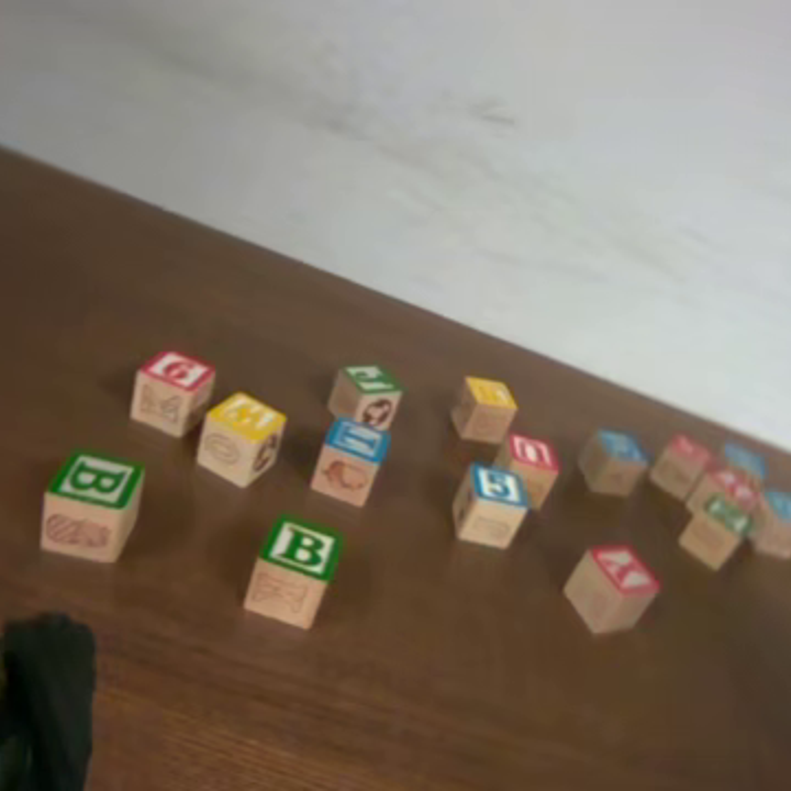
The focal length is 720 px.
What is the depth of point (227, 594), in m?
0.30
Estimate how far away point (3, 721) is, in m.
0.08
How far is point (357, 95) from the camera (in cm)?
55.4
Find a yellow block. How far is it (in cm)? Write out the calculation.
Position in the image: (247, 416)
Edge pixels: (223, 404), (276, 432)
Size in the image = sqrt((276 - 223)**2 + (432 - 404)**2) = 60 px
Real size ~ 3.1 cm
Depth = focal length * real size / size in the image = 720 * 3.1 / 60 = 37.2 cm
